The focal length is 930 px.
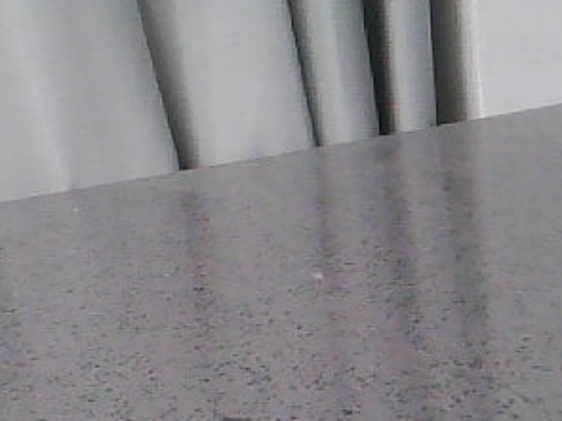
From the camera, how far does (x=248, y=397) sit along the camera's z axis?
1.202 feet

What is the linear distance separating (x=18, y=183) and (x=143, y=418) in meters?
0.44

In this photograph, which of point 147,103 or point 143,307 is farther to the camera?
point 147,103

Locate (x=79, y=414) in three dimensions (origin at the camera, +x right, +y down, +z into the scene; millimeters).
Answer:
(-82, 83, 372)

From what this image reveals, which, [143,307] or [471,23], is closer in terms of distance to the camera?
[143,307]

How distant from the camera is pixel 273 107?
73.5cm

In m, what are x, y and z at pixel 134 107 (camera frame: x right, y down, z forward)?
(-0.115, -0.081, 0.728)

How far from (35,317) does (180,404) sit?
5.87 inches

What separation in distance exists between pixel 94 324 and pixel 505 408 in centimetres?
21.5

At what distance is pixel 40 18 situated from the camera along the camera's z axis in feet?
2.29

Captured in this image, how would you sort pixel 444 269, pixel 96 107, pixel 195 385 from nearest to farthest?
pixel 195 385, pixel 444 269, pixel 96 107

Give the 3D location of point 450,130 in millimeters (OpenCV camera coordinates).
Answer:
(130, -62, 735)

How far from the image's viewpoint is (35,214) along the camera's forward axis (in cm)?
68.2

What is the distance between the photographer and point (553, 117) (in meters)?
0.72

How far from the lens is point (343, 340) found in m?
0.40

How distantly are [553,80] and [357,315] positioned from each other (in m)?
0.41

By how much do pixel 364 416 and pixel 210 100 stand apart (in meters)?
0.44

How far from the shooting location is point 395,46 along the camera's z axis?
74.1 centimetres

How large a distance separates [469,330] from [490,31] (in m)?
0.40

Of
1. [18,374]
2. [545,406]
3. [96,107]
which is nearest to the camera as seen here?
[545,406]

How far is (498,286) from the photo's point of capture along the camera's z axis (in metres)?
0.44

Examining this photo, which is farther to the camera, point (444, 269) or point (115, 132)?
point (115, 132)

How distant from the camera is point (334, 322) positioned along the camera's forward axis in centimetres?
42.3
